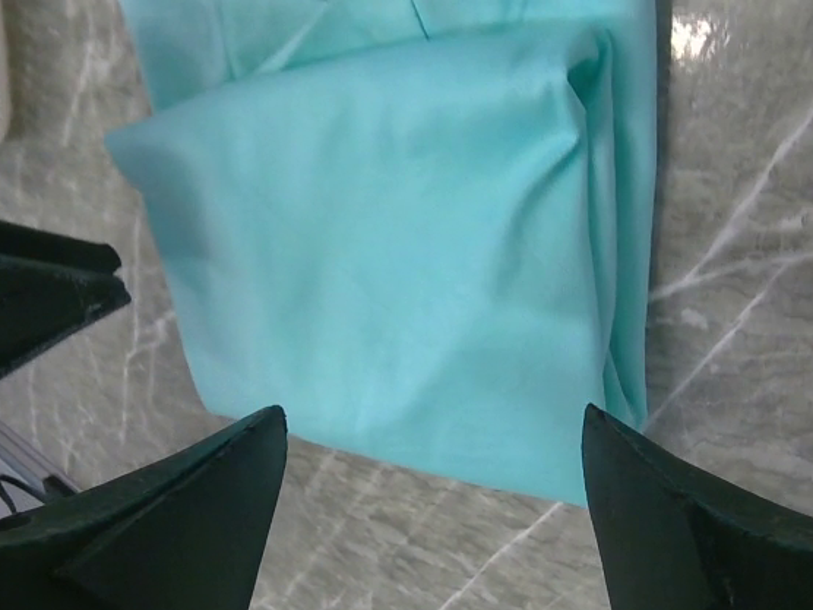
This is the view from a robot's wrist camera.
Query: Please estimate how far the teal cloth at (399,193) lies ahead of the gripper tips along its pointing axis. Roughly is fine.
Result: 9 centimeters.
